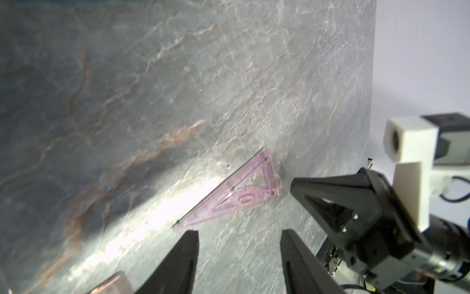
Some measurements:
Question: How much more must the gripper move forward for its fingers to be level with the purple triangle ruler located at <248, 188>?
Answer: 7.4cm ahead.

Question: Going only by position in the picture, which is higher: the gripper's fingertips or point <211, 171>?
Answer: Point <211, 171> is higher in the picture.

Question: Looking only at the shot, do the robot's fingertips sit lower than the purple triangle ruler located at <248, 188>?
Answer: Yes.

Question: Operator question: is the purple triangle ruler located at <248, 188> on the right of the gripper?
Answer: yes

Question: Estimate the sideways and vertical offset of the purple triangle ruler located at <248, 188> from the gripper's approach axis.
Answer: Shift 1.3cm to the right and 2.9cm down.

